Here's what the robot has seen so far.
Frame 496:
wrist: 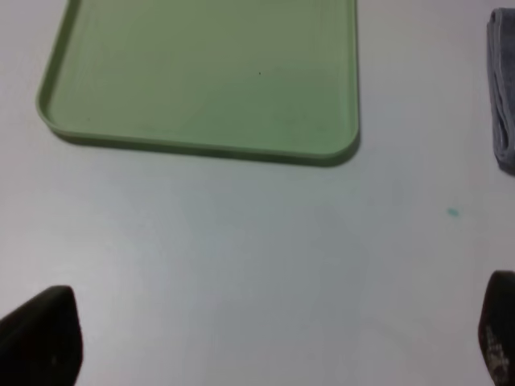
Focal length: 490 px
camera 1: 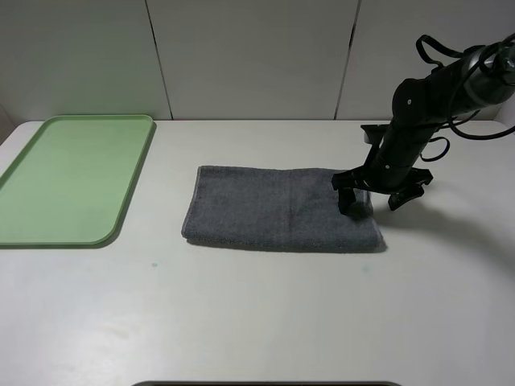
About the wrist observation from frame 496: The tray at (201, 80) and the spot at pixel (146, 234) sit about 15.1 cm from each other.
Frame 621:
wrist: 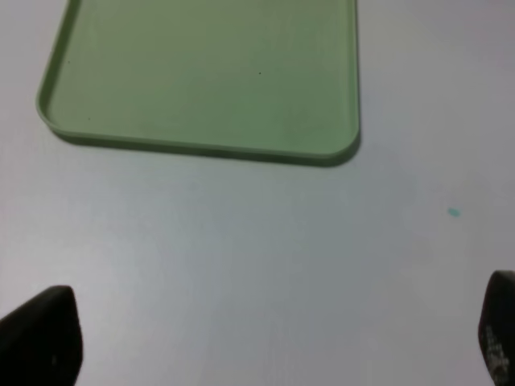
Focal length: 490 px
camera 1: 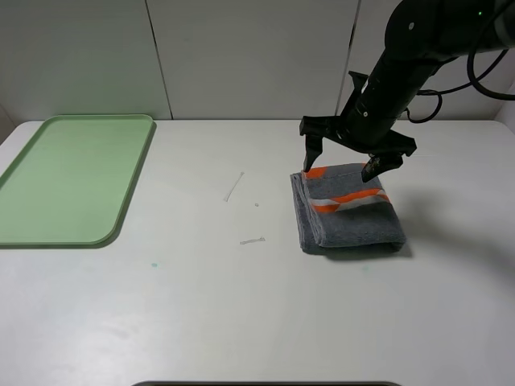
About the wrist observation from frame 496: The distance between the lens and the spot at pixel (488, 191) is 41.0 cm.
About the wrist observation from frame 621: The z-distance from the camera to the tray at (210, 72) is 44.3 cm.
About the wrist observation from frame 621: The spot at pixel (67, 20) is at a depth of 45.4 cm.
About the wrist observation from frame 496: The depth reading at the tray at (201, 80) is 43.8 cm.
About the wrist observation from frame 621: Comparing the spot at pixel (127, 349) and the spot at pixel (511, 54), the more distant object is the spot at pixel (511, 54).
